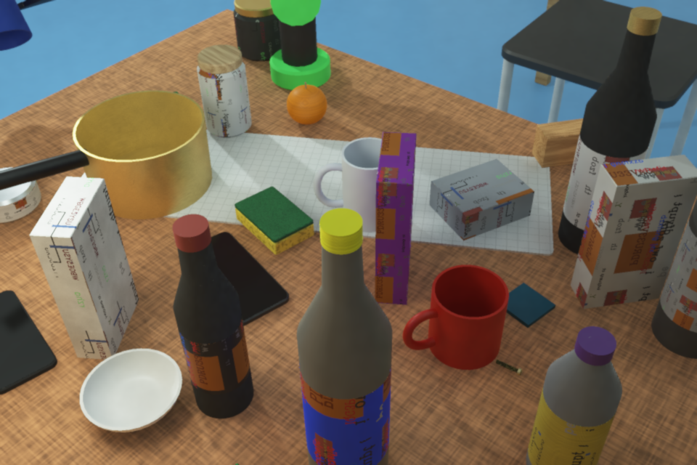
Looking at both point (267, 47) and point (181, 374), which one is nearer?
point (181, 374)

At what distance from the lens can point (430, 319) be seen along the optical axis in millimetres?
799

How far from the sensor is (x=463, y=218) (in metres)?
0.931

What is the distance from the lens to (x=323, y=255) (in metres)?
0.535

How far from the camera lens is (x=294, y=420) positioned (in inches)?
29.80

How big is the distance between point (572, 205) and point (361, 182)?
25.5 centimetres

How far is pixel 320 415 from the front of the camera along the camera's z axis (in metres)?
0.617

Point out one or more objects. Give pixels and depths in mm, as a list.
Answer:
- jar (223, 90): 1074 mm

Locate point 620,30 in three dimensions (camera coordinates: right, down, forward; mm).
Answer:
(698, -517, 1934)

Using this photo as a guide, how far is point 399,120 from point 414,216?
233 mm

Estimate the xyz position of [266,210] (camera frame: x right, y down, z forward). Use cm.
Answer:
(-10.5, -2.8, 96.2)

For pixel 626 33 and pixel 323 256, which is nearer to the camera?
pixel 323 256

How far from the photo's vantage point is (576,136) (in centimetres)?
103.8

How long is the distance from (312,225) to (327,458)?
360 millimetres

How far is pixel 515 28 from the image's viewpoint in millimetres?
2956

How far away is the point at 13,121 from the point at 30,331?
1.563ft

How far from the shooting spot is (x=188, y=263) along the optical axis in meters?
0.639

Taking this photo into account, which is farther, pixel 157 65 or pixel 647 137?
pixel 157 65
